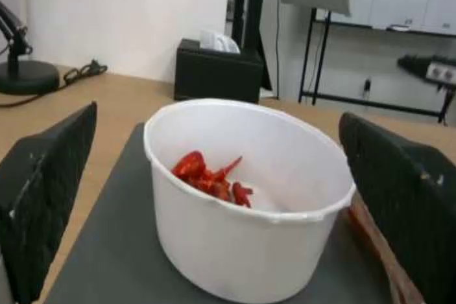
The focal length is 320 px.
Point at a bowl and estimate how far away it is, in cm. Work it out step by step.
Location: (254, 255)
Endpoints: (144, 148), (325, 243)
Apparent span = √((325 − 144)² + (243 − 148)²) = 204 px
True span ≈ 17.8 cm
Distance = focal length × true span / apparent span = 320 × 17.8 / 204 = 27.9 cm
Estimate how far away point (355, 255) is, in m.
0.37
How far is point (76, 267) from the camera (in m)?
0.30
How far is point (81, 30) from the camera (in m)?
0.83
